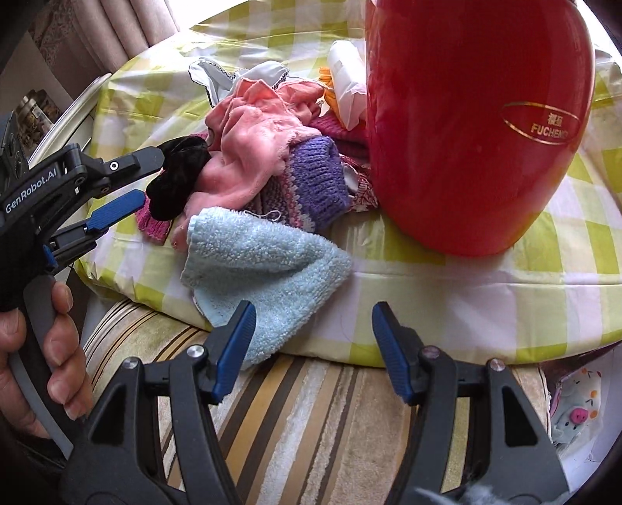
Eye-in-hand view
How far from the spot at pixel (350, 188) is the spot at pixel (219, 368)? I need it in millimetres. Answer in a sentence.
It comes to 137 millimetres.
The spot at pixel (130, 209) from the spot at pixel (327, 388), distance? I need it in millimetres. Answer in a sentence.
They're about 195 millimetres apart.
From the spot at pixel (419, 344), how far is the spot at pixel (397, 418)? I need it in millimetres. Tell me briefly.
approx 56 millimetres
Need to know the nearer one: the spot at pixel (397, 418) or the spot at pixel (327, 388). Answer in a sentence.
The spot at pixel (397, 418) is nearer.
